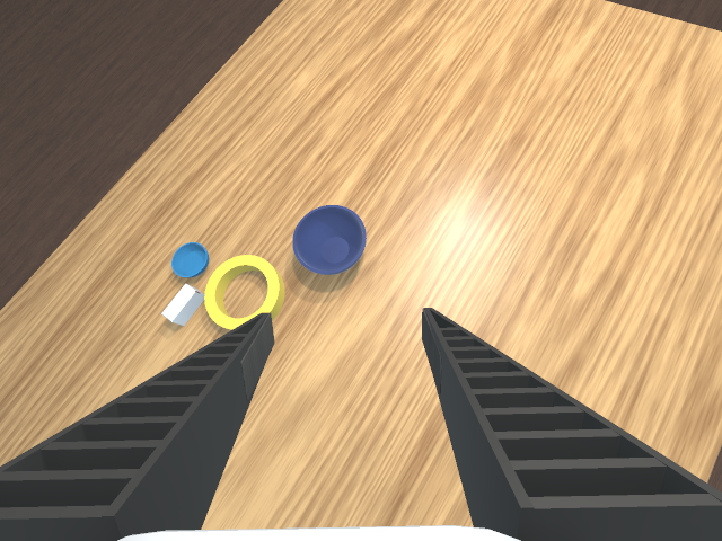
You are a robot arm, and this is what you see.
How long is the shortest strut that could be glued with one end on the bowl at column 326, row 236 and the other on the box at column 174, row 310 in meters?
0.149 m
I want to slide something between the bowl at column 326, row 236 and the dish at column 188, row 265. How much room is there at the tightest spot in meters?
0.138 m
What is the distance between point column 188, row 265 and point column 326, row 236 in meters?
0.213 m
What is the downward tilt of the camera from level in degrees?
69°
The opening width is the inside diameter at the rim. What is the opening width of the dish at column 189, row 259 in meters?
0.051 m
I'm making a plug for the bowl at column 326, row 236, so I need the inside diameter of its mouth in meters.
0.092 m
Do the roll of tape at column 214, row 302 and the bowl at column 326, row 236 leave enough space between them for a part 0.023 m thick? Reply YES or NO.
YES
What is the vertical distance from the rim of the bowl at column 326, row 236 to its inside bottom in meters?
0.041 m
